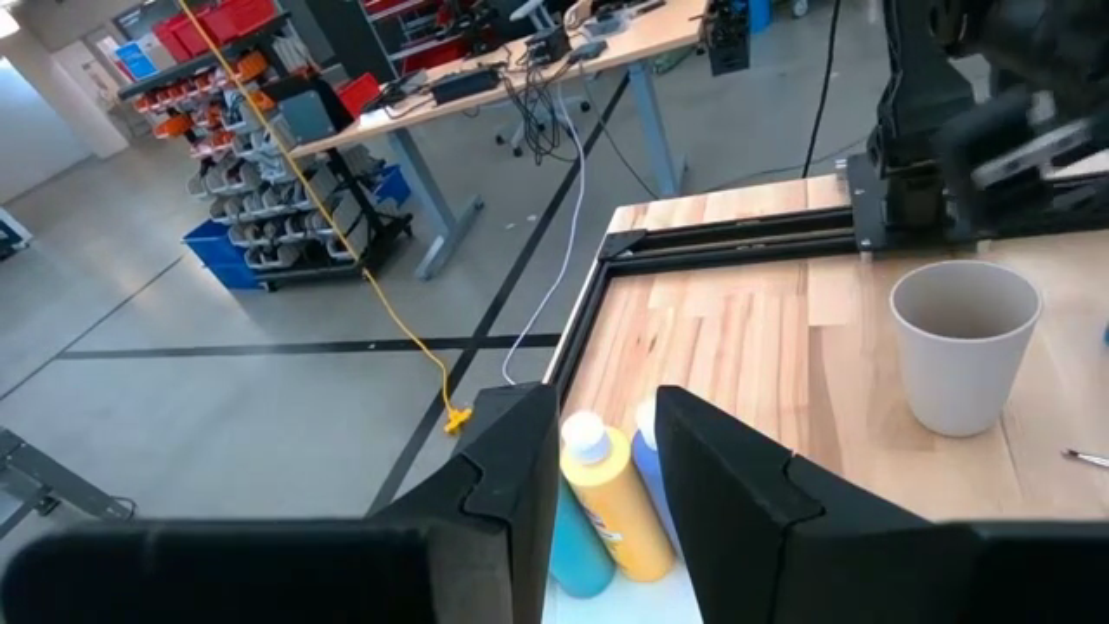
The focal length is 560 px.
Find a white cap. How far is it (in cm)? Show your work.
Location: (583, 427)
Edges: (575, 415), (598, 462)
Size in pixels = √((598 - 575)² + (462 - 415)²) = 52 px
Real size ≈ 3.3 cm
Distance from the camera = focal length · real size / size in pixels = 560 · 3.3 / 52 = 35.5 cm
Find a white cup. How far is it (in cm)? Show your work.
Location: (964, 304)
Edges: (920, 420), (981, 262)
Size in pixels = √((981 - 920)² + (420 - 262)²) = 169 px
Real size ≈ 12.9 cm
Distance from the camera = focal length · real size / size in pixels = 560 · 12.9 / 169 = 42.7 cm
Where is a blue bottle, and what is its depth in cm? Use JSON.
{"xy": [583, 569], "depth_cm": 41.3}
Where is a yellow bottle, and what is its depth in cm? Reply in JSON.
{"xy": [598, 468], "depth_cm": 35.8}
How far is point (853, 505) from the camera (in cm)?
6.1
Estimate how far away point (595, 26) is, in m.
2.044
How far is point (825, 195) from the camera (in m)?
0.723
